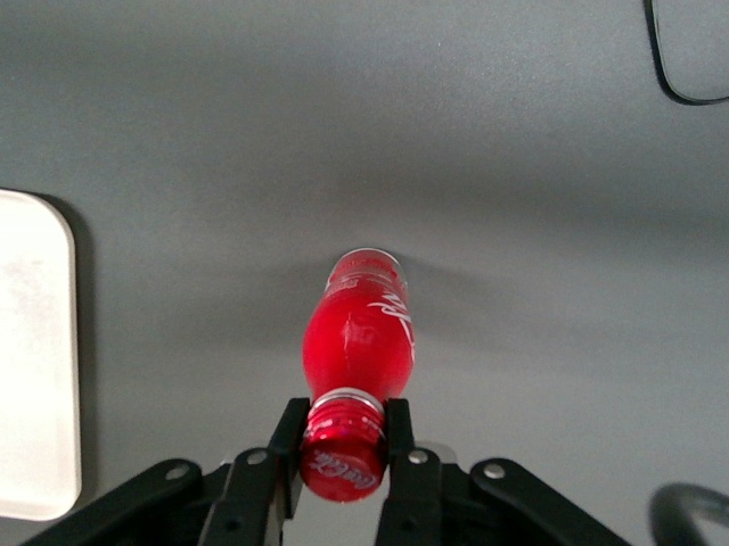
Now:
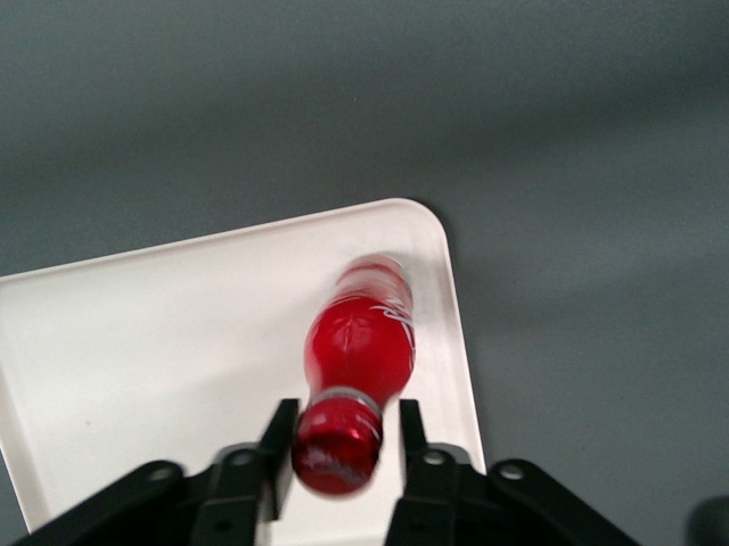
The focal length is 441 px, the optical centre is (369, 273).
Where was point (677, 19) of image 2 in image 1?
[342, 123]
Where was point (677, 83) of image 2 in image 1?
[329, 182]
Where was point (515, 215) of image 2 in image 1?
[153, 252]
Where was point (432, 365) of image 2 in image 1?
[47, 362]
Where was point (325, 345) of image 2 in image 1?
moved
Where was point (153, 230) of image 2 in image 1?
out of view
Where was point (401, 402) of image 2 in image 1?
on the gripper
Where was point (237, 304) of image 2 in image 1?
out of view
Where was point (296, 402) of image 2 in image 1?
on the gripper
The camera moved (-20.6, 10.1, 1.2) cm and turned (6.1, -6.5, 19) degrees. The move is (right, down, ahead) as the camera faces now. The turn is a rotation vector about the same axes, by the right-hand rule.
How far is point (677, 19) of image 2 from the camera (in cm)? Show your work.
In image 1: (342, 123)
Lens distortion: small
Without the rotation = (342, 123) rotated by (-6.1, 6.5, -19) degrees = (353, 182)
Parallax in x = 353 - 677 = -324 px
Pixels from centre = 353 - 369 = -16 px
Depth = (focal length * move right - pixels from centre * move ahead) / parallax = (441 * (-20.6) - (-16) * 1.2) / (-324) = (-9084.6 - (-19.2)) / (-324) = -9065.4 / (-324) = 28.0 cm
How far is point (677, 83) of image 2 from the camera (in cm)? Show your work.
In image 1: (329, 182)
Lens distortion: small
Without the rotation = (329, 182) rotated by (-6.1, 6.5, -19) degrees = (359, 239)
Parallax in x = 359 - 677 = -318 px
Pixels from centre = 359 - 369 = -10 px
Depth = (focal length * move right - pixels from centre * move ahead) / parallax = (441 * (-20.6) - (-10) * 1.2) / (-318) = (-9084.6 - (-12)) / (-318) = -9072.6 / (-318) = 28.5 cm
